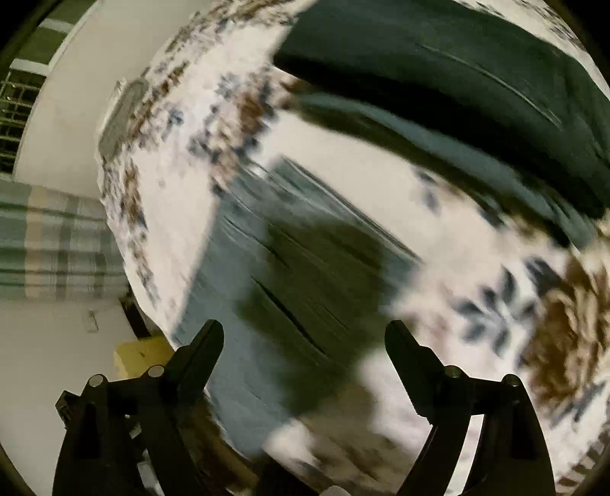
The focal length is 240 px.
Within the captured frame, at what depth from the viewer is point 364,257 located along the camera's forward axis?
0.21 m

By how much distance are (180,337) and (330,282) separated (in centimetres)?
29.0

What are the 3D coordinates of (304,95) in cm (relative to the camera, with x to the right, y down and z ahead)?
(0.3, -16.3, 19.4)

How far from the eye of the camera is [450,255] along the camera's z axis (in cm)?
17.1

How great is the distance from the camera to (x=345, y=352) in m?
0.22

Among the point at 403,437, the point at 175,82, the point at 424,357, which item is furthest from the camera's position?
the point at 175,82

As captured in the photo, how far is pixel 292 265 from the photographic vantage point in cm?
24.5

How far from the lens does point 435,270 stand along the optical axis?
177 millimetres

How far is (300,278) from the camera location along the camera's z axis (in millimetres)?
241

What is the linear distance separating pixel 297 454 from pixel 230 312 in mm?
239

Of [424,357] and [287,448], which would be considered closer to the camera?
[424,357]

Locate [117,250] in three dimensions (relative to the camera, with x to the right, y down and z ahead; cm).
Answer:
(-106.6, -4.5, 105.4)

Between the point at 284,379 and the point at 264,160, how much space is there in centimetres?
26.1

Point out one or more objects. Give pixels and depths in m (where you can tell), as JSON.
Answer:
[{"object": "bedspread", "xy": [381, 176], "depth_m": 0.198}, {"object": "yellow box", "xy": [141, 355], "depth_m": 0.804}, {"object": "dark green garment", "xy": [458, 76]}, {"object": "plaid curtain", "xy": [50, 244]}, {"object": "pants", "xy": [290, 282], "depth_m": 0.246}]

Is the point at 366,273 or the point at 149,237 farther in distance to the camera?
the point at 149,237

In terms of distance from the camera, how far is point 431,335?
0.581 ft

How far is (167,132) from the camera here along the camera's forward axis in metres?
0.38

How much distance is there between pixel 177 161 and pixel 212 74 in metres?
0.19
